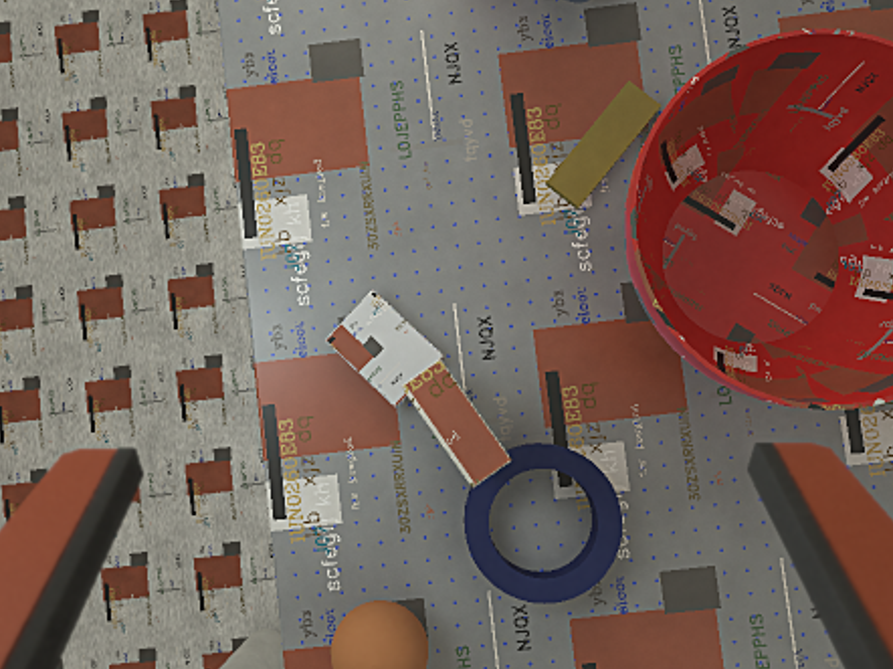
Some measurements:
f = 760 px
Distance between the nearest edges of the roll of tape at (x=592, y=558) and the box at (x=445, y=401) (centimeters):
0.5
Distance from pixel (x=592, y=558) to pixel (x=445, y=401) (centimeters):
20.0
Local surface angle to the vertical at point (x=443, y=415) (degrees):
90
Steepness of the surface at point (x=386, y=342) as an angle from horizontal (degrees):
0
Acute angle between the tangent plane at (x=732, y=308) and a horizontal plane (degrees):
0
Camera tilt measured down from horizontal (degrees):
84
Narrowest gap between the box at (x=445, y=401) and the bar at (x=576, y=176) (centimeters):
15.7
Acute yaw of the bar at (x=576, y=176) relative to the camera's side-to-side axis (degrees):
51
